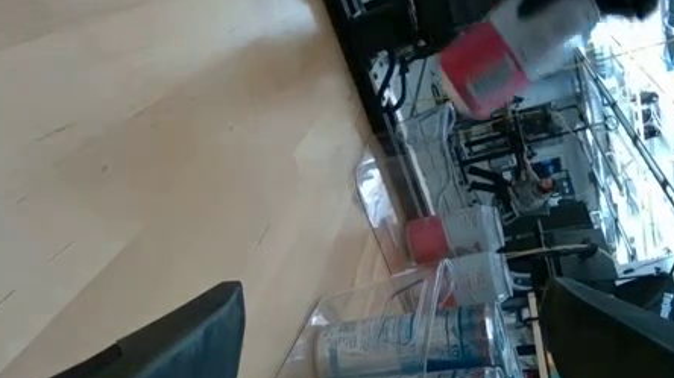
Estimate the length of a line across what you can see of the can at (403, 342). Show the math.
True size ≈ 13.4 cm
Endpoints: (315, 351), (504, 333)
Size in the image = √((504 - 315)² + (351 - 333)²) = 190 px
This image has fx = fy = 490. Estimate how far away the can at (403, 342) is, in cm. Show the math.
Depth = focal length · true size / size in the image = 490 · 13.4 / 190 = 34.6 cm
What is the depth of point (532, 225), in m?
3.756
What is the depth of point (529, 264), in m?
3.569
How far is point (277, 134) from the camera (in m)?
0.403
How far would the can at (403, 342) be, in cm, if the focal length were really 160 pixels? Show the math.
Depth = focal length · true size / size in the image = 160 · 13.4 / 190 = 11.3 cm
